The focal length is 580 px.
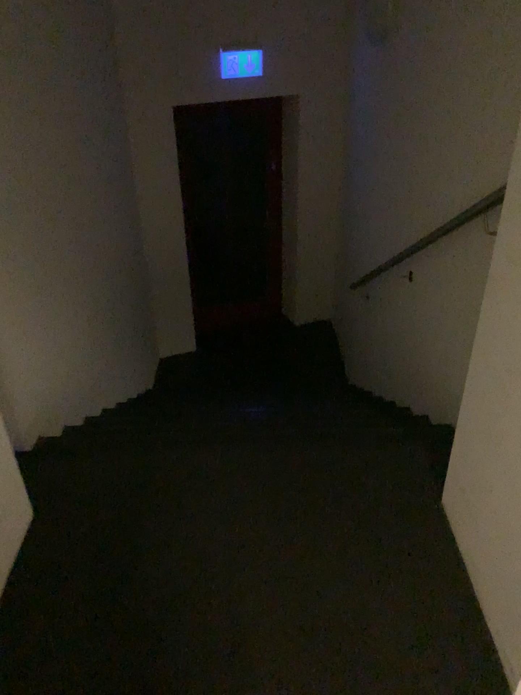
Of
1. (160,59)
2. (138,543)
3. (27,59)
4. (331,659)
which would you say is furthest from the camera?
(160,59)

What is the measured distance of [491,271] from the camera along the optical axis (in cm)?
133

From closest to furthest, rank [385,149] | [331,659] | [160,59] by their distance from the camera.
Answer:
[331,659] → [385,149] → [160,59]

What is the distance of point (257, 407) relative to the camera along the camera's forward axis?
2.95 m

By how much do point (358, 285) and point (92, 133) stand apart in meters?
2.02

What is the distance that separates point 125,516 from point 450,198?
160cm

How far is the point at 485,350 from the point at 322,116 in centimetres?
375

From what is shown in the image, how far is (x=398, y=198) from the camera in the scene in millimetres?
2959

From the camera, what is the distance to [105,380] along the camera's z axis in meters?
3.26

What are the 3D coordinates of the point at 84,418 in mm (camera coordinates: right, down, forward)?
(-854, 380, 2801)

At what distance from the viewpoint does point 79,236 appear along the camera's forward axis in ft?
9.42

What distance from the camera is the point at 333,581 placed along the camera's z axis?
1.52m

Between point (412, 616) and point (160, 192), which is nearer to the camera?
point (412, 616)

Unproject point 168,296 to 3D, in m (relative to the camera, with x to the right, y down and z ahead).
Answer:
(-0.79, -0.38, 4.99)

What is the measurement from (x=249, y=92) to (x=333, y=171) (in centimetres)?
98

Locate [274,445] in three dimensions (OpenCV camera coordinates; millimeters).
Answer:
(53, 380, 2074)

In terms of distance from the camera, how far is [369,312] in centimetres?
376

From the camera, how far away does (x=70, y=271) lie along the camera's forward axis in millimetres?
2723

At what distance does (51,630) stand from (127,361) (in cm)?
257

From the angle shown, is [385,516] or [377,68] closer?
[385,516]

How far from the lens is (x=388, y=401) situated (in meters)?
3.16

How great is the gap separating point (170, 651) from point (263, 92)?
4071 millimetres

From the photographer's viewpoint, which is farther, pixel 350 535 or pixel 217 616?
pixel 350 535
